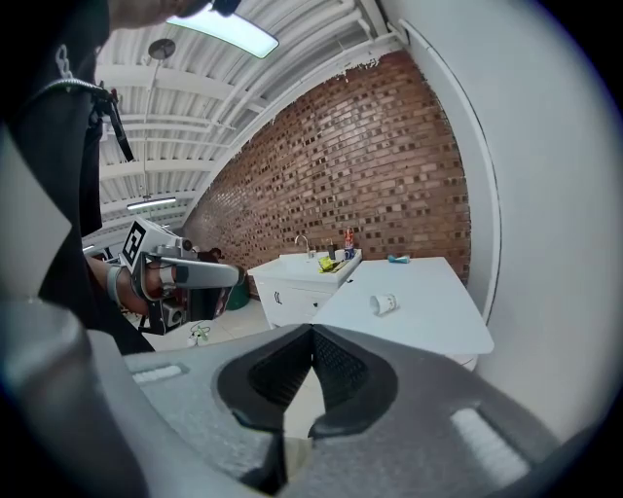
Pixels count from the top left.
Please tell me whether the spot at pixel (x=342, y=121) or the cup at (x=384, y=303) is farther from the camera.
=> The spot at pixel (x=342, y=121)
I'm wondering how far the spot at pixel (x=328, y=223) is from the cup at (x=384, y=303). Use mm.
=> Approx. 1000 mm
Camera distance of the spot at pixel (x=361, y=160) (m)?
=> Approx. 1.029 m
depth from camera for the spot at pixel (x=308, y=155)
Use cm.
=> Approx. 127.4 cm
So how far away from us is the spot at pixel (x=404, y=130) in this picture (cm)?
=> Approx. 78.6 cm
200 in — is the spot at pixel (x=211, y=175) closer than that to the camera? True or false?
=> True
